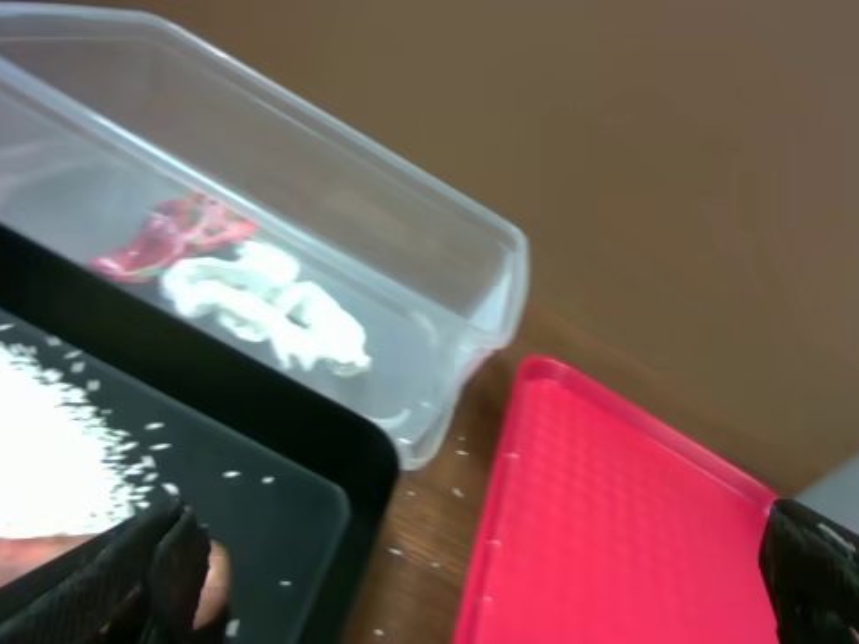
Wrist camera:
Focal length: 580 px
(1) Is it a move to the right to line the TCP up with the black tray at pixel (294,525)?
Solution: No.
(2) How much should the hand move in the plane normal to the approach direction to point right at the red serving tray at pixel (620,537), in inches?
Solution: Right: 3.6 inches; down: 9.0 inches.
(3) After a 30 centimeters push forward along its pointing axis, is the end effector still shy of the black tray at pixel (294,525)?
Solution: No.
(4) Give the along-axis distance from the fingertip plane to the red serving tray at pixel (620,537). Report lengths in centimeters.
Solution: Approximately 21.6 centimeters.
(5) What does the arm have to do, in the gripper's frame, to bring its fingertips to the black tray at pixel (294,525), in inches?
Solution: Left: 3.5 inches; down: 5.3 inches; forward: 5.2 inches.
